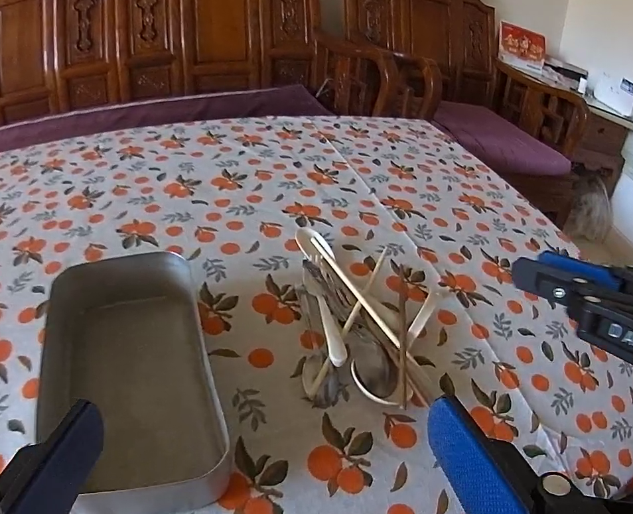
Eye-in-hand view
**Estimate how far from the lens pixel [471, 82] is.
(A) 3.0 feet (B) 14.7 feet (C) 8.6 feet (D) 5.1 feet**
D

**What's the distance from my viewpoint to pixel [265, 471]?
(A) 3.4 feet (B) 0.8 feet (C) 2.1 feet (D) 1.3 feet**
B

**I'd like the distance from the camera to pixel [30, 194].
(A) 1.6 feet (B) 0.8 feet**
A

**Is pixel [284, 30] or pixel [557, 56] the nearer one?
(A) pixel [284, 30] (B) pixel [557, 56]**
A

